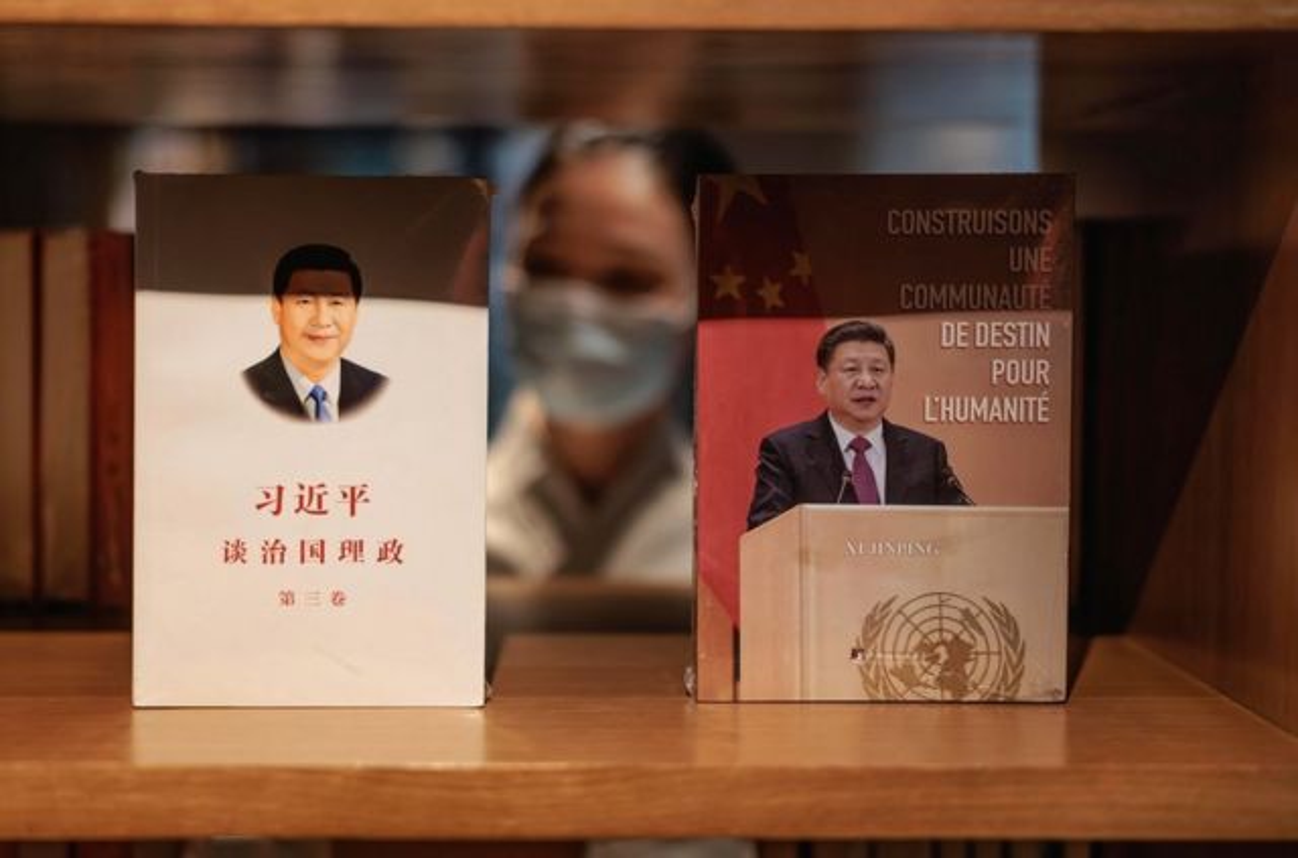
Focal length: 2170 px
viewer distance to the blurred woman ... 1.7 m
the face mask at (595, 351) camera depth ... 1.7 m
